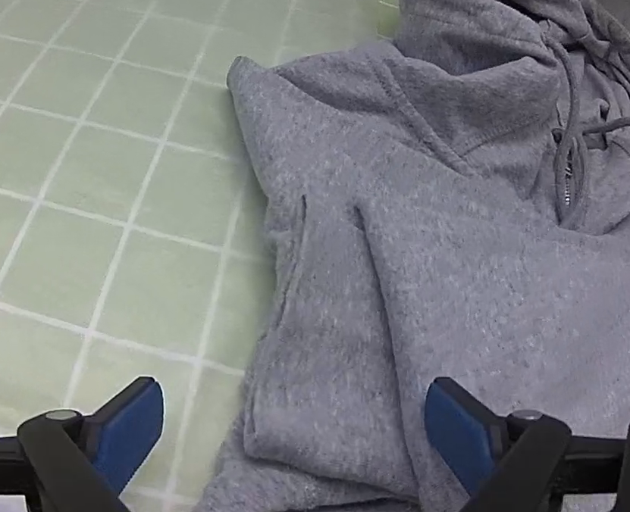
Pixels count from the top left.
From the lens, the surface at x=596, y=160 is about 30.7 centimeters away.
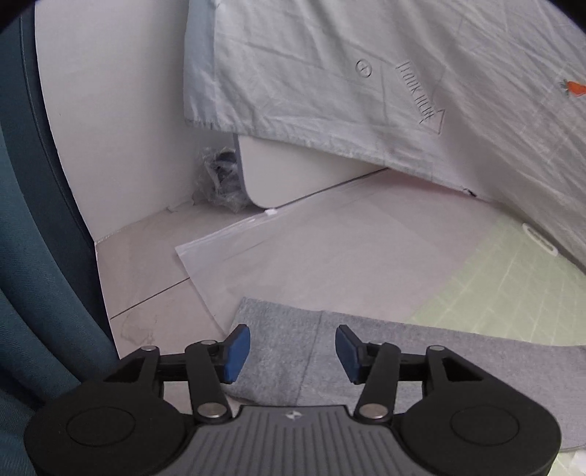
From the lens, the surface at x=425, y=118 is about 39.6 centimeters away.
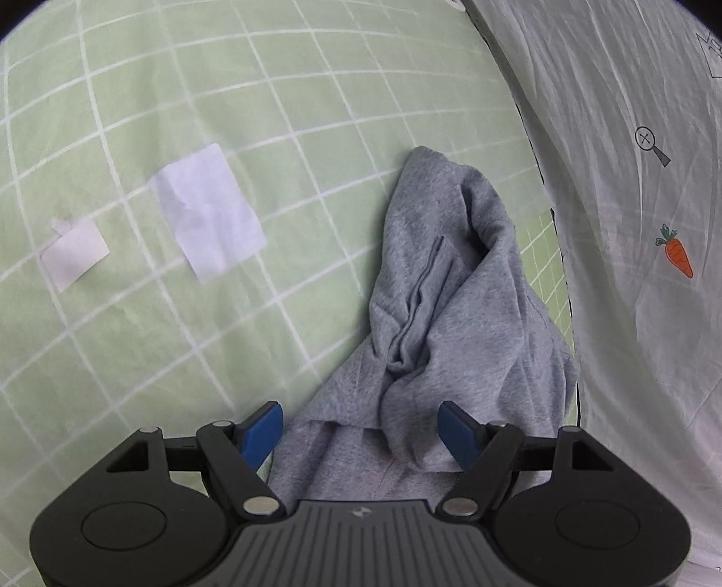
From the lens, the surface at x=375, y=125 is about 19.1 centimeters away.
